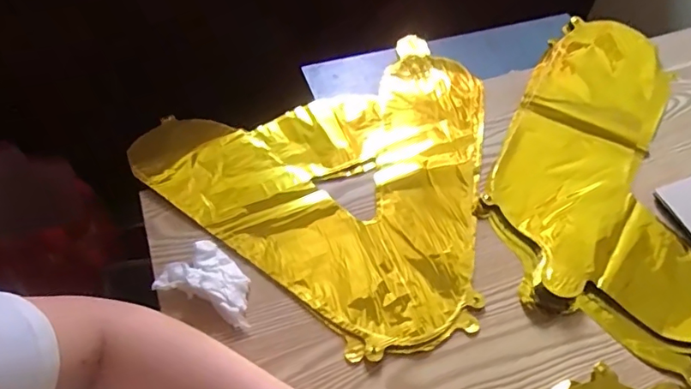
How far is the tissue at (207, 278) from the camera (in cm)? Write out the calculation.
Edge pixels: (153, 281), (250, 326)
Physical span: about 9.2 cm
Span in pixels = sqrt((250 - 153)^2 + (326 - 281)^2) = 107 px
Focal length: about 530 px
Depth = focal length * physical span / span in pixels = 530 * 9.2 / 107 = 45.6 cm
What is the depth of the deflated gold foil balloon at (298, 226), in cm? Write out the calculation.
Edge pixels: (128, 159), (481, 159)
Physical span: about 37.5 cm
Span in pixels = 481 - 128 = 353 px
Depth = focal length * physical span / span in pixels = 530 * 37.5 / 353 = 56.3 cm
